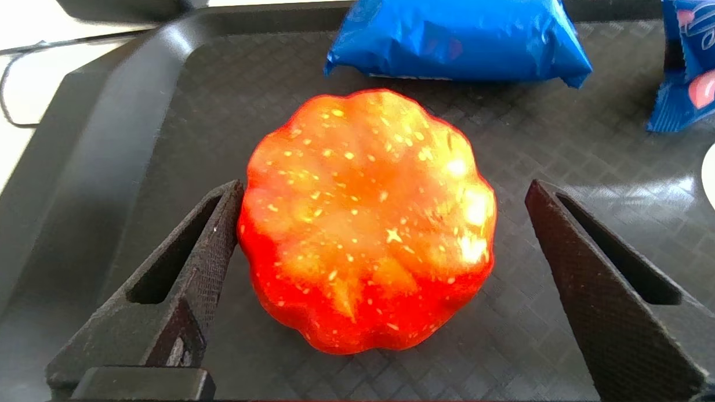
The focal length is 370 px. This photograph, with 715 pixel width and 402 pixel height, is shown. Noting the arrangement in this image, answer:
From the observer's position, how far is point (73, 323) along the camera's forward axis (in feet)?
0.485

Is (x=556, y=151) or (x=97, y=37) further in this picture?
(x=97, y=37)

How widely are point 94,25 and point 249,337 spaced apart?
0.246 metres

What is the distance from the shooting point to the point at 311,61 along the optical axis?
21.2 centimetres

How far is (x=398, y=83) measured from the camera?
0.661 feet

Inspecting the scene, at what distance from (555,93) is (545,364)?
0.133 m

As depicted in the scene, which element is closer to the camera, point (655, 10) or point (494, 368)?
point (494, 368)

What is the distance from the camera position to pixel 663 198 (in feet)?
0.533

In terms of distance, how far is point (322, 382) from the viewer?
13.5 cm

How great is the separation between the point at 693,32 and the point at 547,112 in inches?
2.46

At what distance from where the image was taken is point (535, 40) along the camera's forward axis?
6.57 inches

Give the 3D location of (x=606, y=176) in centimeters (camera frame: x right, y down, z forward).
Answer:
(11.3, -1.1, 16.9)

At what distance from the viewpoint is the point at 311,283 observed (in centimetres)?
9.4

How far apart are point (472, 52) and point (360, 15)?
0.183 ft

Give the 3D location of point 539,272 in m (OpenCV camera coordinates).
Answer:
(0.073, 0.029, 0.150)

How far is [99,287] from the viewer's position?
0.518 feet

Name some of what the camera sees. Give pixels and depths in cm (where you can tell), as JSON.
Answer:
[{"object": "blue packet", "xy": [456, 36], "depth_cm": 17.0}, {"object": "dark tray", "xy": [117, 138]}]

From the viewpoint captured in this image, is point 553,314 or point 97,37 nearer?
point 553,314
